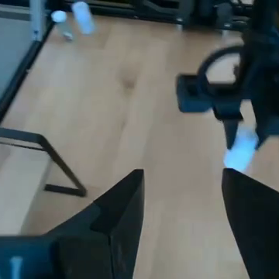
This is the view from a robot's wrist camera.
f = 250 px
1. Kindly provide the distance between point [223, 72] and the bottle near [242, 150]. (Unit: meters) A rough figure will do.
0.26 m
2. Kindly provide the distance between point [24, 203] and point [119, 169]. (Unit: meters) A rough figure will do.
0.19 m
3. Kindly provide the distance between point [165, 163] and point [251, 220]. (Unit: meters) A rough figure will do.
0.35 m
